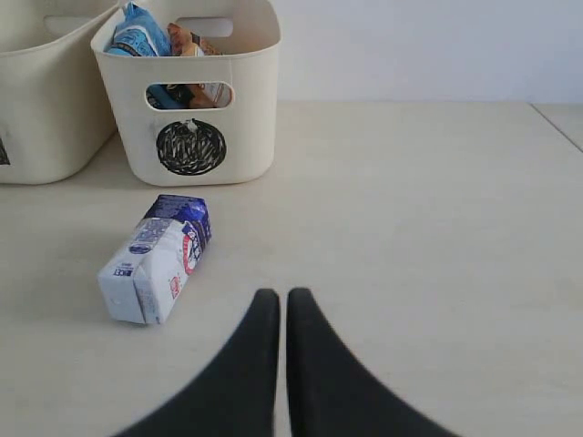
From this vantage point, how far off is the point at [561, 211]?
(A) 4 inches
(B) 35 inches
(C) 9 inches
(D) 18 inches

D

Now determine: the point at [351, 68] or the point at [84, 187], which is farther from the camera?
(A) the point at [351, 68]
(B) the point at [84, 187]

A

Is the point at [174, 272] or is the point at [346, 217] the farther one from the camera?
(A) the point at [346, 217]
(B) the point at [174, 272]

A

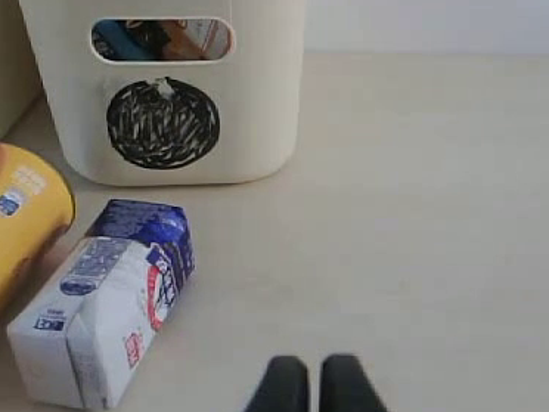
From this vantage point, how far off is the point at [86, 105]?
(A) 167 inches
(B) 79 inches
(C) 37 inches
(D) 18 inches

D

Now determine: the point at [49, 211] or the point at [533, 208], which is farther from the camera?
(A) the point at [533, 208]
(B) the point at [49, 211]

A

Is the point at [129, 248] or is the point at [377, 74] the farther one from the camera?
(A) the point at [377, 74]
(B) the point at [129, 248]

A

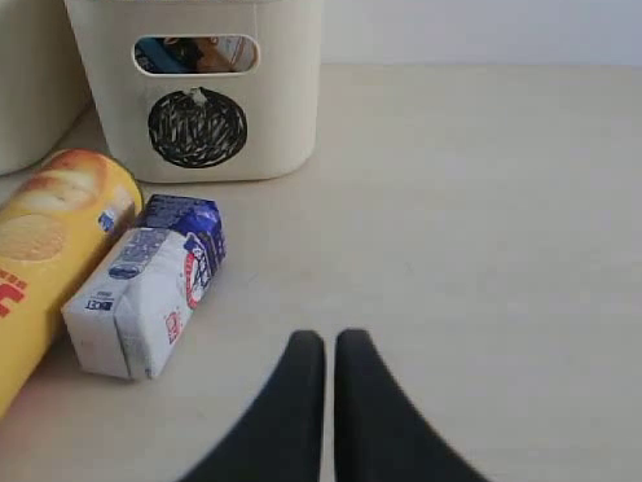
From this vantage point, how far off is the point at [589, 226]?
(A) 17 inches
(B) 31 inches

A

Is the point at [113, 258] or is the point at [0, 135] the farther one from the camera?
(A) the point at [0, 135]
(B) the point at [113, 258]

A

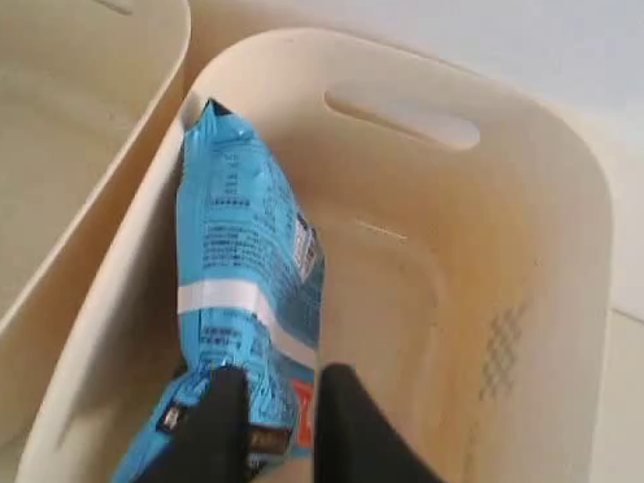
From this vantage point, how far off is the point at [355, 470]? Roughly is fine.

3 inches

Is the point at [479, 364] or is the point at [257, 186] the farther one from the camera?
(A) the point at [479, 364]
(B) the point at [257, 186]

A

